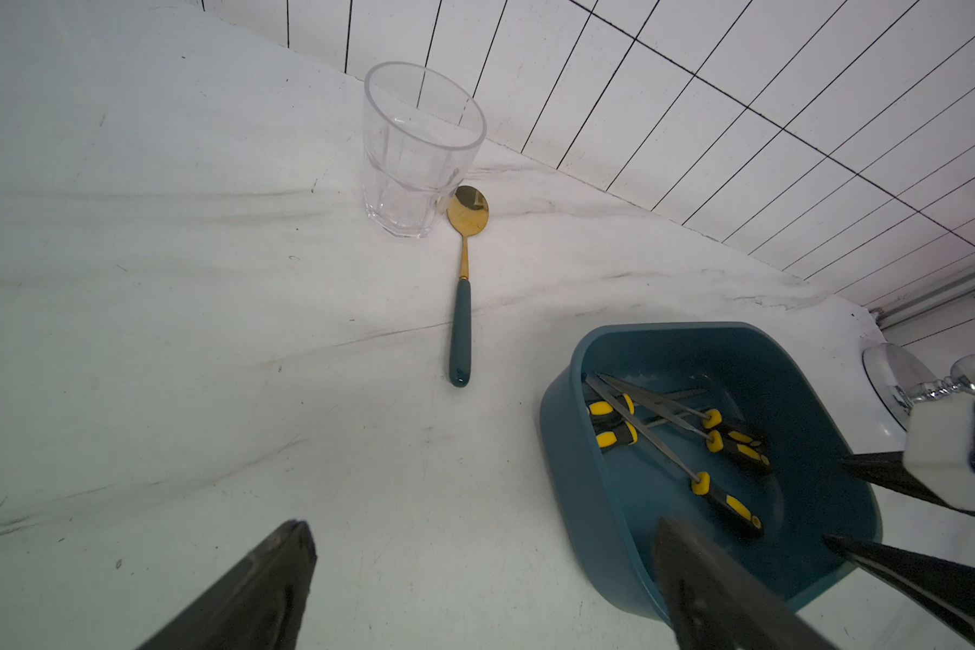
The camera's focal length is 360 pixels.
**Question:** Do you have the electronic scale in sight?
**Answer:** no

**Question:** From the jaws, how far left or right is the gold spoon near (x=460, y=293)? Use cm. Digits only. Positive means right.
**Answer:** -0.8

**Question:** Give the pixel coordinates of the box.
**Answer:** (x=570, y=477)

